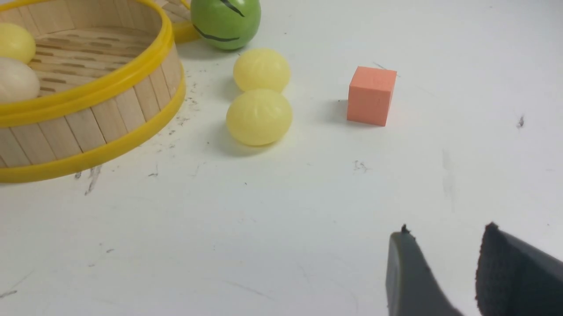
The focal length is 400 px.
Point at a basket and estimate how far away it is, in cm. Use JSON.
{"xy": [129, 73], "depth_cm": 31.2}
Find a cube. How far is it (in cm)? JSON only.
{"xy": [372, 84], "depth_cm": 33.6}
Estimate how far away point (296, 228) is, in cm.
27.8
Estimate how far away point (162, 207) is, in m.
0.30
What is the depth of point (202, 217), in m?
0.29
